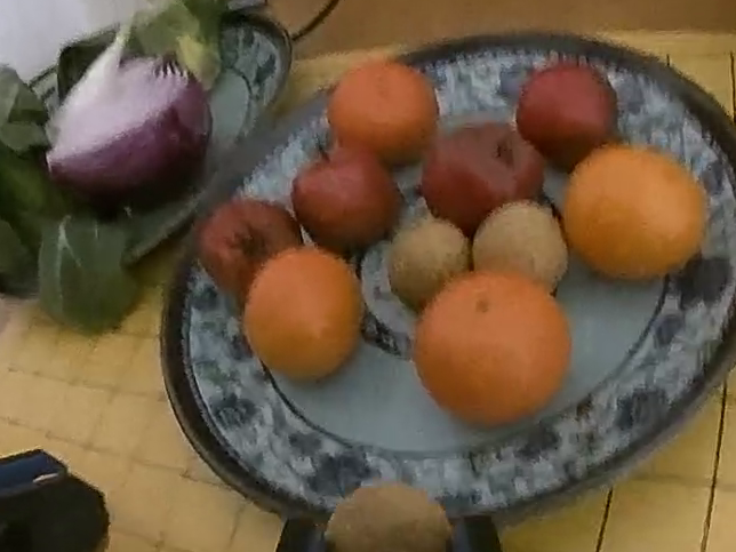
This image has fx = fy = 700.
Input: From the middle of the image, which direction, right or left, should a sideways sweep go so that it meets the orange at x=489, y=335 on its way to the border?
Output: right
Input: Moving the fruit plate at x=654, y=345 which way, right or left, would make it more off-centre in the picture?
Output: right
